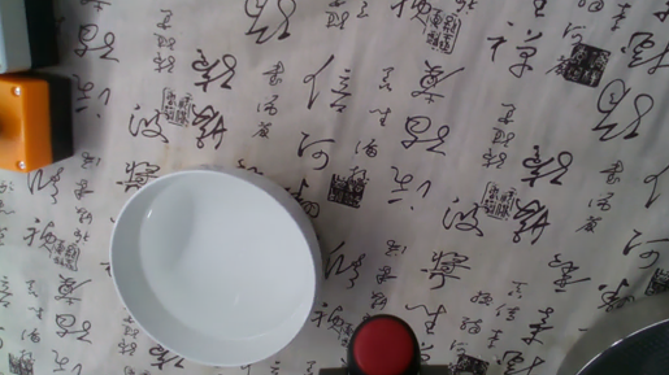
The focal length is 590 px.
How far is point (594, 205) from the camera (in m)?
0.517
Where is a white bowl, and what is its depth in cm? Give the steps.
Location: (214, 251)
Endpoints: (215, 170), (215, 365)
Apparent span = 365 - 170 = 195 px
True span ≈ 18.2 cm
Distance from the camera = focal length × true span / apparent span = 590 × 18.2 / 195 = 55.1 cm
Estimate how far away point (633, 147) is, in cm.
49.7
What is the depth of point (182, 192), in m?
0.526
